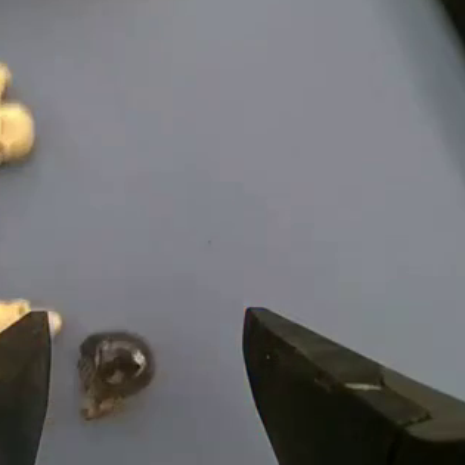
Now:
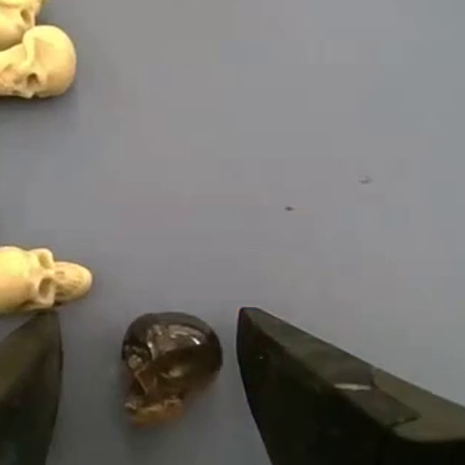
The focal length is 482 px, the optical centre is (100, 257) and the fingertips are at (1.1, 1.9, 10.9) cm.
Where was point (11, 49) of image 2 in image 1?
out of view
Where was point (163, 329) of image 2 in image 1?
[108, 344]
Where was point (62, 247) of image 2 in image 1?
[30, 286]
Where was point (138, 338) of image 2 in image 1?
[88, 352]
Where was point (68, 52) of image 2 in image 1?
[28, 125]
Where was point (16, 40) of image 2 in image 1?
out of view
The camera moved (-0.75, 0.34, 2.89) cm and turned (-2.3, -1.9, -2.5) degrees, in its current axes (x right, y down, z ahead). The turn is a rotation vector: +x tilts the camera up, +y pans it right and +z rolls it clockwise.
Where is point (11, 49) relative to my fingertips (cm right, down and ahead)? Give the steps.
Match in image 1: out of view, so can't triangulate
Depth ≈ 11.5 cm
Right of the camera = (x − centre x) × depth ÷ focal length = (11 − 100) × 11.5 ÷ 482 = -2.1 cm
Down from the camera = (y − centre y) × depth ÷ focal length = (49 − 257) × 11.5 ÷ 482 = -5.0 cm
From the fingertips = (right, down, depth) − fingertips = (-2.1, -5.0, 11.5) − (1.1, 1.9, 10.9) = (-3.2, -6.9, 0.6) cm
Between the fingers? no
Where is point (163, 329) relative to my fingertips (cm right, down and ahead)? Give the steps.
Match in image 1: (108, 344)
Lens distortion: small
With the camera's turn undone = (108, 344) rotated by (2.3, 1.9, 2.5) degrees = (121, 325)
Disparity in x = 121 − 163 = -42 px
Pixels from centre = 121 − 100 = 21 px
Depth = (focal length × move right − pixels from centre × move ahead) ÷ disparity = (482 × (-0.75) − 21 × 2.89) ÷ (-42) = (-361.5 − 60.69) ÷ (-42) = -422.19 ÷ (-42) = 10.1 cm
Right of the camera = (x − centre x) × depth ÷ focal length = (163 − 100) × 10.1 ÷ 482 = 1.3 cm
Down from the camera = (y − centre y) × depth ÷ focal length = (329 − 257) × 10.1 ÷ 482 = 1.5 cm
From the fingertips = (right, down, depth) − fingertips = (1.3, 1.5, 10.1) − (1.1, 1.9, 10.9) = (0.2, -0.4, -0.8) cm
Between the fingers? yes
